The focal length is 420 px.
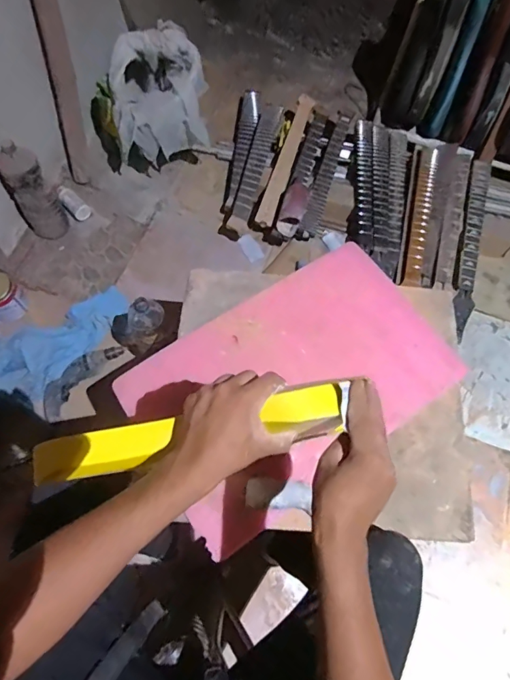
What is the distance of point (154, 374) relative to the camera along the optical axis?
72.8 cm

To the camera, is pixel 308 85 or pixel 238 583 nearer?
pixel 238 583

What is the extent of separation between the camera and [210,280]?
795 mm

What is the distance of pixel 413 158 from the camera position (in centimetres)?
136.0

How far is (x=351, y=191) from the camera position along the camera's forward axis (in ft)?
4.556

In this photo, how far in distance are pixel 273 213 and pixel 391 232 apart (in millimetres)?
360

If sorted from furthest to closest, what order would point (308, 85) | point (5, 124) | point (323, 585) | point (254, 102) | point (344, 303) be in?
1. point (308, 85)
2. point (254, 102)
3. point (5, 124)
4. point (344, 303)
5. point (323, 585)

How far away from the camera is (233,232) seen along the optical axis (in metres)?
1.297

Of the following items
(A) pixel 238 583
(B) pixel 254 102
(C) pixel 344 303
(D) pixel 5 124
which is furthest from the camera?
(B) pixel 254 102

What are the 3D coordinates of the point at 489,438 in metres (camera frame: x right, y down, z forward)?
(0.641, 0.270, 1.155)

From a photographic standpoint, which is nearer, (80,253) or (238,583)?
(238,583)

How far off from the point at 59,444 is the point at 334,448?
28.9cm

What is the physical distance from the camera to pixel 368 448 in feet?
1.344

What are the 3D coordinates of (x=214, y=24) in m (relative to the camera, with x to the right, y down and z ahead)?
(-0.161, -1.267, 1.714)

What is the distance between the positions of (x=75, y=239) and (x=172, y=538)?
2.988 feet

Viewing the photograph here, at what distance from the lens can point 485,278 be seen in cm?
133.2

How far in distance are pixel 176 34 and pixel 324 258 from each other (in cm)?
84.7

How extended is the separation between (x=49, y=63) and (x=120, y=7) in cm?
35.4

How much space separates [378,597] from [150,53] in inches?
54.34

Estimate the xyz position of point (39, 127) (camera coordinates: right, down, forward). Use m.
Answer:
(-0.608, -0.599, 1.197)

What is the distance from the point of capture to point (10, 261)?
1242mm

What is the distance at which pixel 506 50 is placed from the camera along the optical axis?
1.219 metres

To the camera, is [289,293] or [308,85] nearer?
[289,293]
